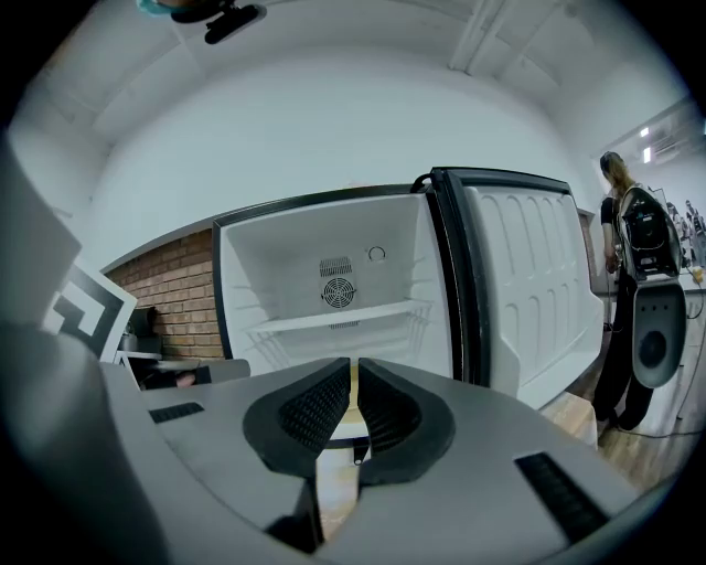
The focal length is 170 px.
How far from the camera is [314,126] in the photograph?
23.03 inches

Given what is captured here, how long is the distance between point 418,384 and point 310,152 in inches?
31.06

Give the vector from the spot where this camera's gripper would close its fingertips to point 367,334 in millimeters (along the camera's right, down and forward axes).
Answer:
(46, 109, 352)

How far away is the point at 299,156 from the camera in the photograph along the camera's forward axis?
1.881 feet

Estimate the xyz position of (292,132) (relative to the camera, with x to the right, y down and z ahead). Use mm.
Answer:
(-274, -649, 577)

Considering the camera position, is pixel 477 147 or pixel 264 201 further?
pixel 477 147

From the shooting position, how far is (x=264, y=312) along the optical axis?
14.25 inches

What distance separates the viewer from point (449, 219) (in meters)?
0.23

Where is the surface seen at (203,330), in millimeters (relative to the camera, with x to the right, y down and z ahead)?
(-747, 260, 637)

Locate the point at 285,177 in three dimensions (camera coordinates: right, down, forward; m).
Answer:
(-0.271, -0.396, 0.566)

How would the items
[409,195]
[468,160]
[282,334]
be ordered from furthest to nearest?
[468,160] → [282,334] → [409,195]

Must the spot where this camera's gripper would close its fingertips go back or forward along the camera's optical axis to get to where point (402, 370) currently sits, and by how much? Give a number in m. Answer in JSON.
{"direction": "back", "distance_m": 0.022}

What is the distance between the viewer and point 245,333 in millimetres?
280

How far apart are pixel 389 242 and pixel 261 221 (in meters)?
0.33

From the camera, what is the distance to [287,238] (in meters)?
0.35

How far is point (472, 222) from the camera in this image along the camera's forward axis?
204 mm

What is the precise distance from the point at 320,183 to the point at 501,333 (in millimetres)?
676

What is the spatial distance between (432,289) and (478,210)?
0.494ft

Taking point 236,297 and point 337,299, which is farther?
point 337,299

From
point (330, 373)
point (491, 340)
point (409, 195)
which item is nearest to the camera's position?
point (330, 373)

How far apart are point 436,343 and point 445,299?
0.10 meters

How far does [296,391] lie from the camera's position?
0.203ft

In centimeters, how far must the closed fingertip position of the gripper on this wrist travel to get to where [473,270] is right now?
20.7

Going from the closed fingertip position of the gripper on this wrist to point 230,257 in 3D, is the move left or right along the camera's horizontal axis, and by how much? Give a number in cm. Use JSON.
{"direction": "left", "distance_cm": 22.7}

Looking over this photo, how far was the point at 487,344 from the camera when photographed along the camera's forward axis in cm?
19.6

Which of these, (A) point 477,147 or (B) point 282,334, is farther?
(A) point 477,147

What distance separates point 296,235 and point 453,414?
0.37 meters
